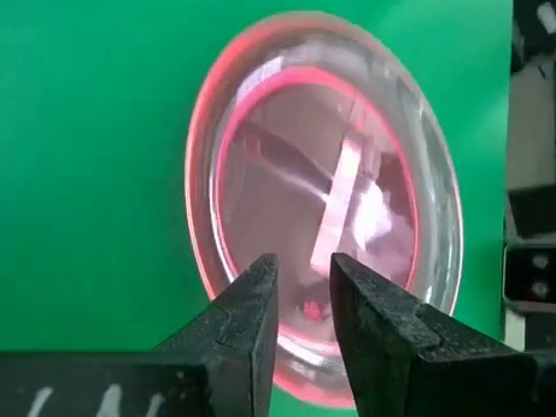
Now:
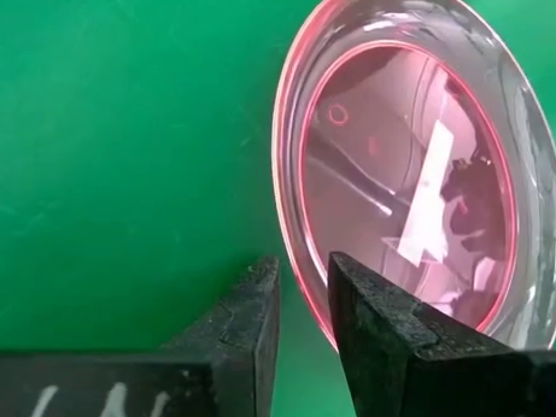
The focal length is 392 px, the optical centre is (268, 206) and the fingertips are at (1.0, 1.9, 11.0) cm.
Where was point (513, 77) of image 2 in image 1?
[412, 101]
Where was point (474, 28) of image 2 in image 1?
[379, 59]
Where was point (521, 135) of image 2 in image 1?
[421, 155]
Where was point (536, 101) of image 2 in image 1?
[434, 123]
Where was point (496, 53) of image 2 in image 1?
[394, 82]
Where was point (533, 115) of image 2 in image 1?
[431, 138]
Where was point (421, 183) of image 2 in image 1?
[334, 190]
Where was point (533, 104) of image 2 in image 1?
[431, 126]
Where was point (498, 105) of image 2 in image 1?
[401, 126]
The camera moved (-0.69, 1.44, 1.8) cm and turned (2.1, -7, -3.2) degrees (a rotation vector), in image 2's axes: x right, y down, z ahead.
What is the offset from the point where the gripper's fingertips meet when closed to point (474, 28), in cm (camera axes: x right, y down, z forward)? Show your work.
In image 1: (379, 59)
Lens distortion: small
Without the rotation = (379, 59) rotated by (-2.1, 7, 3.2) degrees = (439, 77)
Disparity in y = 77 - 28 = 49 px
Pixels from centre = 77 - 206 = -129 px
Depth = (focal length · move down - pixels from centre · move ahead) / disparity = (392 · 1.44 - (-129) · 1.8) / 49 = (564.48 - (-232.2)) / 49 = 796.68 / 49 = 16.3 cm
Right of the camera ≈ 8.7 cm
Down from the camera ≈ -7.5 cm
From the fingertips = (right, down, depth) - fingertips = (8.7, -7.5, 16.3) - (1.0, 1.9, 11.0) = (7.7, -9.4, 5.3) cm
Between the fingers? no
